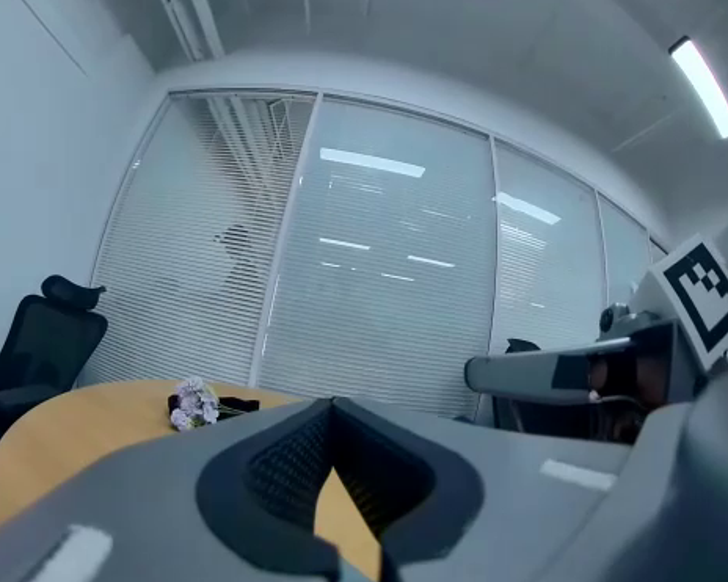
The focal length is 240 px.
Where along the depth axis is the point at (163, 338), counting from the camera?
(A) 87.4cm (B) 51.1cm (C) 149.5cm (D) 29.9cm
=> A
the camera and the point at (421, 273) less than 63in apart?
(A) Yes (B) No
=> A
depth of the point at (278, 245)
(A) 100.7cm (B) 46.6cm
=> A
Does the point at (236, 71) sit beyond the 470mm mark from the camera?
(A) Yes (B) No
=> A
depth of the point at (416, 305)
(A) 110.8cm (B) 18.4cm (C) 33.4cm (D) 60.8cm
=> A
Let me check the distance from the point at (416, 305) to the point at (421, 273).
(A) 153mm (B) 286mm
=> A
